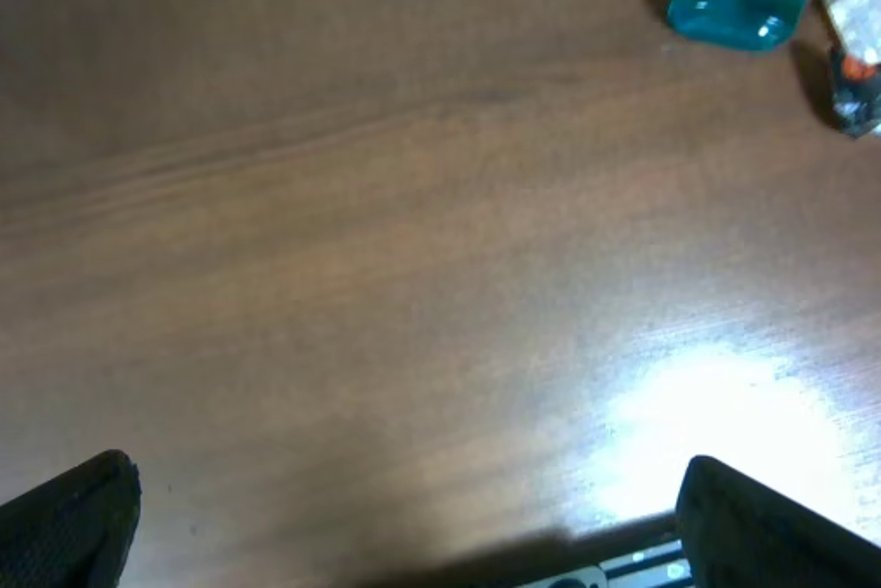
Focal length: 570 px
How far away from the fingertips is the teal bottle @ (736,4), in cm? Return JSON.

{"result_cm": 41.4}

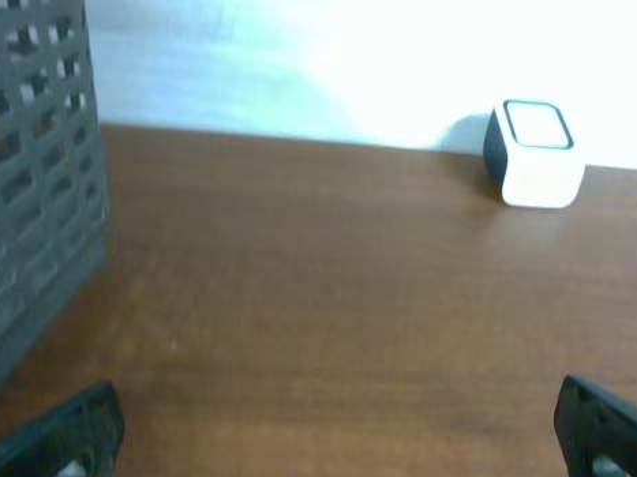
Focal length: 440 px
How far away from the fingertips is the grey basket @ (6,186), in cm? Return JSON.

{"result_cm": 24.9}

